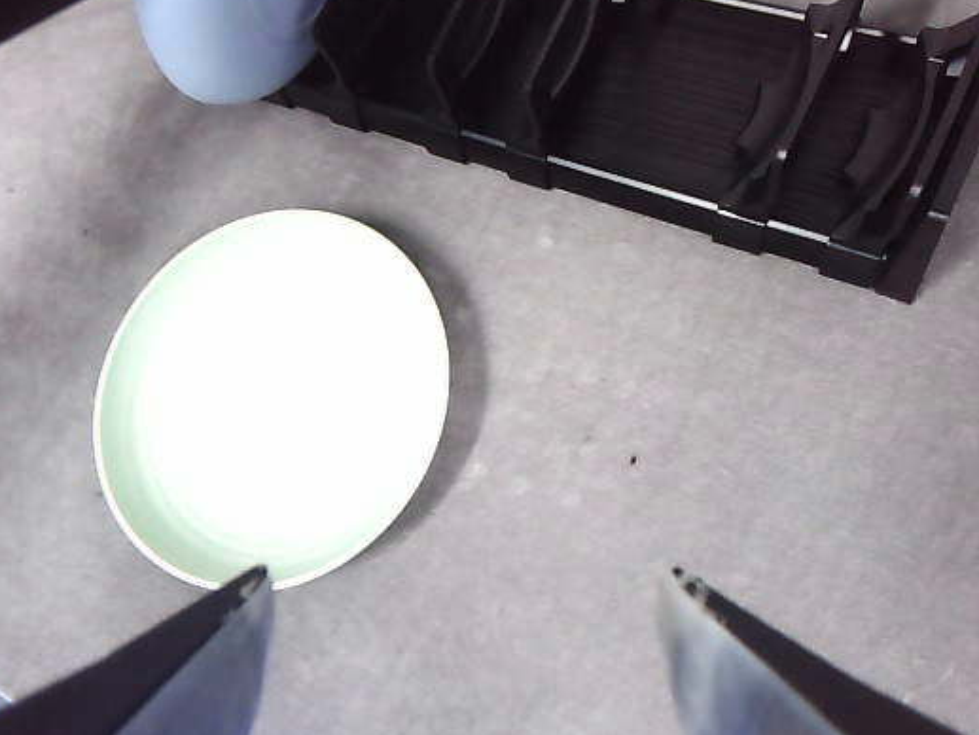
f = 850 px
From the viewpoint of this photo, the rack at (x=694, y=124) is forty-two centimetres away.
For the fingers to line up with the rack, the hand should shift ten centimetres right.
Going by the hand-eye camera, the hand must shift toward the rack up.
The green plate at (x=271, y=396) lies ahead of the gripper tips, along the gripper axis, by thirty-two centimetres.
